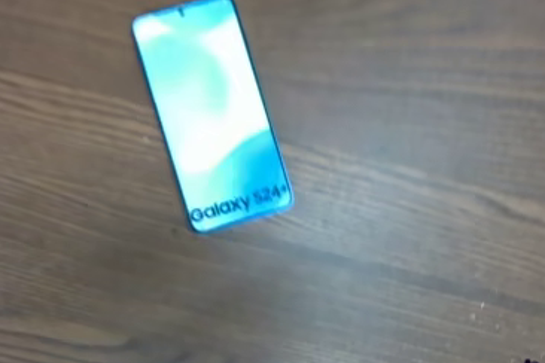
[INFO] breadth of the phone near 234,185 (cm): 7.1
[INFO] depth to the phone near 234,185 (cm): 33.7
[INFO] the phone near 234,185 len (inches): 6.1
